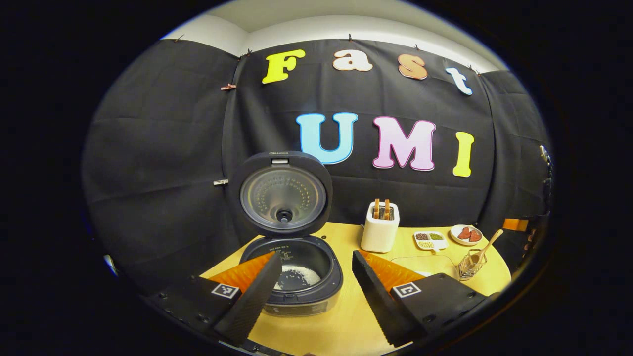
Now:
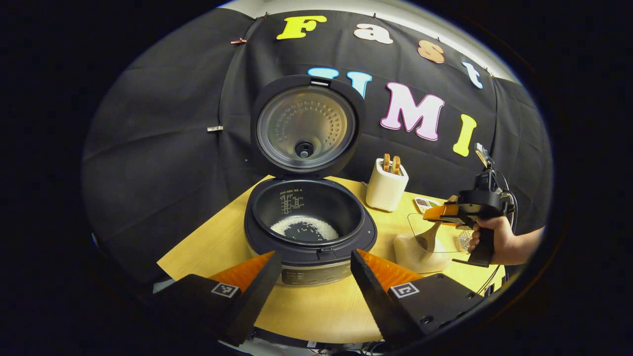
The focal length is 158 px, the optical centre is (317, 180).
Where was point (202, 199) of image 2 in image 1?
[215, 243]
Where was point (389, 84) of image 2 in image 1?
[376, 119]
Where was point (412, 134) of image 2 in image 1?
[406, 169]
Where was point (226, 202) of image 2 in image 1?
[235, 248]
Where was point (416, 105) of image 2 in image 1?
[406, 136]
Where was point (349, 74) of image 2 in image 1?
[335, 116]
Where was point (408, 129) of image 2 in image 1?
[402, 165]
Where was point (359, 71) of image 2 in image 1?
[344, 112]
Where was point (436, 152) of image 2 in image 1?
[436, 181]
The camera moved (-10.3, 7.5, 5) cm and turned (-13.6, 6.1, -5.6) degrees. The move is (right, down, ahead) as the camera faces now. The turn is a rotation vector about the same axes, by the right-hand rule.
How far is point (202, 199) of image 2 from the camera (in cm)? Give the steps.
Match in image 1: (215, 243)
Lens distortion: too large to triangulate
Depth ≈ 73.3 cm
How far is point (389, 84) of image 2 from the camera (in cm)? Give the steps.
Match in image 1: (376, 119)
Lens distortion: too large to triangulate
Depth ≈ 61.6 cm
